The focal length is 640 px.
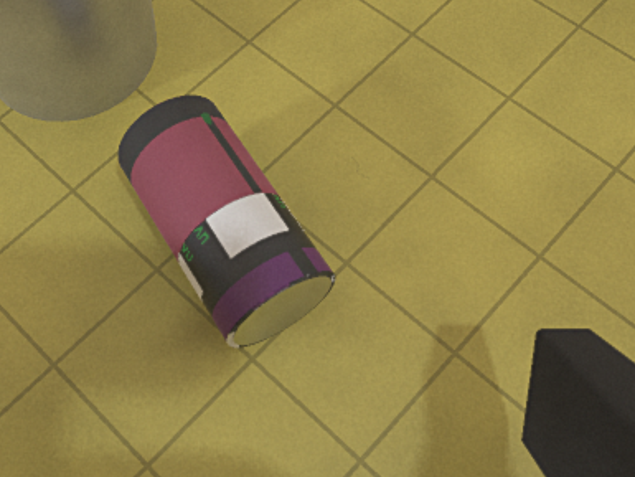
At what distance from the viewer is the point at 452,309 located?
0.477 ft

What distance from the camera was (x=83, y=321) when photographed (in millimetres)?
142

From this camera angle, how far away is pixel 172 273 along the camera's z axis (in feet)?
0.483

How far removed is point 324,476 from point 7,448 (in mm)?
67

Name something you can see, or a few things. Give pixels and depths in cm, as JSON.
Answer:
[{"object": "battery", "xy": [223, 220], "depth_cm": 12.5}]

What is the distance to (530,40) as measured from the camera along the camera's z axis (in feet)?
0.586

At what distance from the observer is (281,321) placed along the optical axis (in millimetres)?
135

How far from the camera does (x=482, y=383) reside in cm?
13.9

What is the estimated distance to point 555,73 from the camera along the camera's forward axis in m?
0.174

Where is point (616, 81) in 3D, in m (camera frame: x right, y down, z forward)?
(0.076, -0.040, 0.173)

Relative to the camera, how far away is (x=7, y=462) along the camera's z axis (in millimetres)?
128

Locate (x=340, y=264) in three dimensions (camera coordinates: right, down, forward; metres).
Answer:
(0.005, 0.006, 0.149)
